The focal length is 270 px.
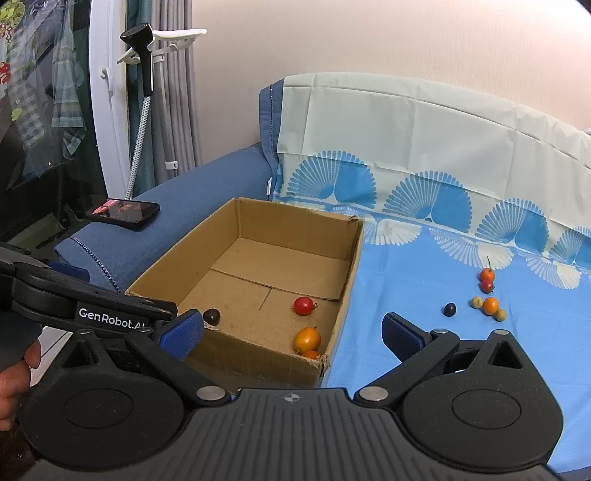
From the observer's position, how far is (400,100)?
643mm

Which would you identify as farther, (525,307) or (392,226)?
(392,226)

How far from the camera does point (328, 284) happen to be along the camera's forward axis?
1.674 feet

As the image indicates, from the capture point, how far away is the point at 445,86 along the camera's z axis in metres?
0.591

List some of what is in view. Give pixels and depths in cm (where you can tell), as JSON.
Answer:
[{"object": "phone", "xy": [124, 214], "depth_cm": 42.9}, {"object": "open cardboard box", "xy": [347, 266]}, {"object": "dark grape", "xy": [211, 315]}, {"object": "garment steamer pole", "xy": [142, 111], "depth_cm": 71.8}, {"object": "red tomato", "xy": [304, 305], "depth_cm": 43.3}, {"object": "orange kumquat", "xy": [307, 339], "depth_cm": 36.3}]

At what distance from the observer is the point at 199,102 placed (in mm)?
1036

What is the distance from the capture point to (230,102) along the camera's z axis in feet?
3.254

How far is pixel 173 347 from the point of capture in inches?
3.79

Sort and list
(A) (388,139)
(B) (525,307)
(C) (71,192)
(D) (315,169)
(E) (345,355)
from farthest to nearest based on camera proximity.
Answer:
1. (C) (71,192)
2. (D) (315,169)
3. (A) (388,139)
4. (B) (525,307)
5. (E) (345,355)

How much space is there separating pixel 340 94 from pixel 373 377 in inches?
28.05

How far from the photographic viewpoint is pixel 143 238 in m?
0.421

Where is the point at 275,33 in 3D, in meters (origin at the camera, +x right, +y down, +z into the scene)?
(-0.064, -0.777, 0.780)

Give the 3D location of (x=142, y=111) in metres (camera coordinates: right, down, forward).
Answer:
(-0.484, -0.440, 0.718)

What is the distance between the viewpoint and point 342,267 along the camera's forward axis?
552 mm

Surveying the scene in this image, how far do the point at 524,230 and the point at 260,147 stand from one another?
0.893 metres

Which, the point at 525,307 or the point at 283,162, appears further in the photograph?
the point at 283,162

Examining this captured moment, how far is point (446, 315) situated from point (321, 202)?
494 millimetres

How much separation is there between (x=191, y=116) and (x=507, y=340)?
48.69 inches
